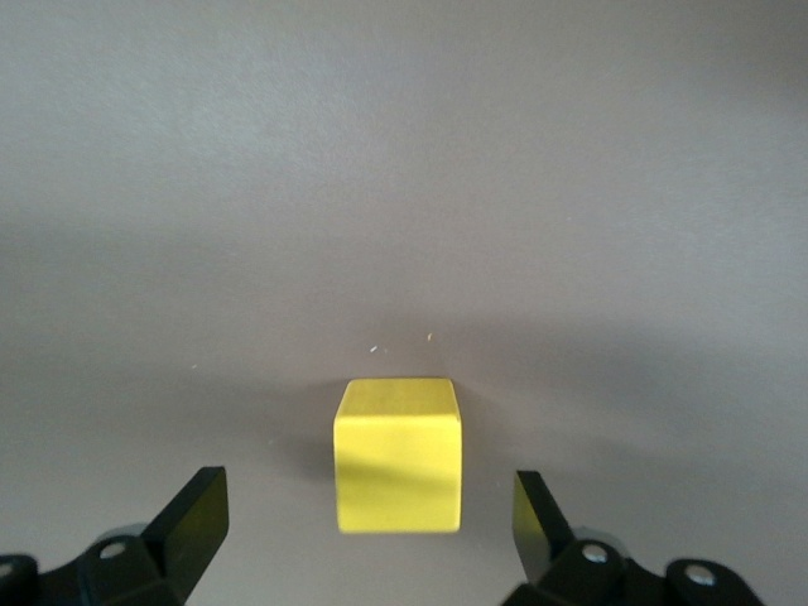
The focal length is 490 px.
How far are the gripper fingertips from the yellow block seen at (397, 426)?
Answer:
The yellow block seen at (397, 426) lies roughly 2.4 cm from the fingertips.
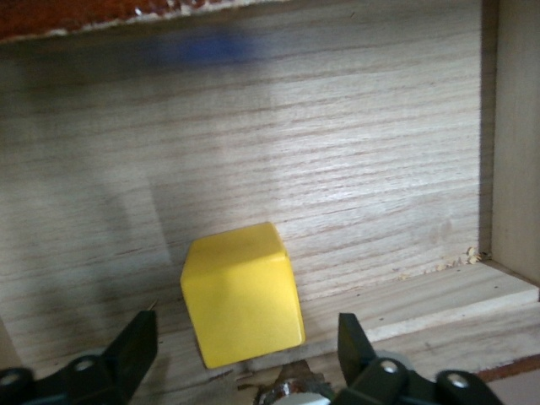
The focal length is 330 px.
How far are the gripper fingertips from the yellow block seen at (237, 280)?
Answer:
The yellow block seen at (237, 280) lies roughly 3.4 cm from the fingertips.
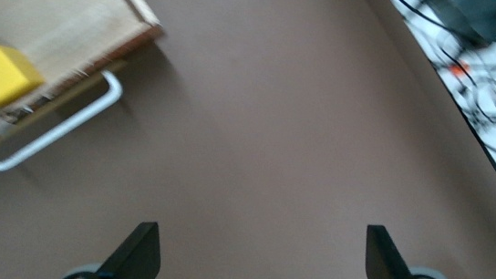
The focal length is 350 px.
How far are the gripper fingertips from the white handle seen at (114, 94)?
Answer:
The white handle seen at (114, 94) lies roughly 37.1 cm from the fingertips.
